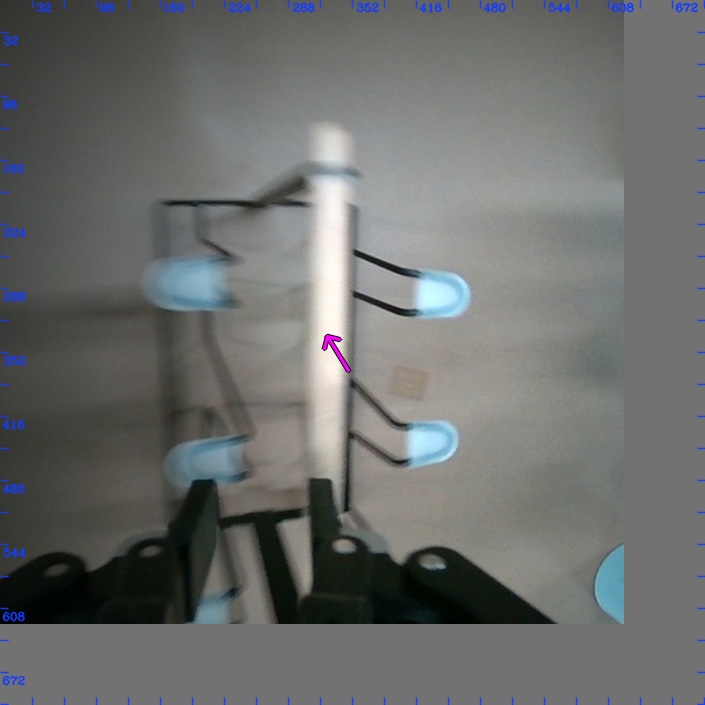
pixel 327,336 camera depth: 0.20 meters
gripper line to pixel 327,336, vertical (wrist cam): 0.05 meters up
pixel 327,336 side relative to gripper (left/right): right
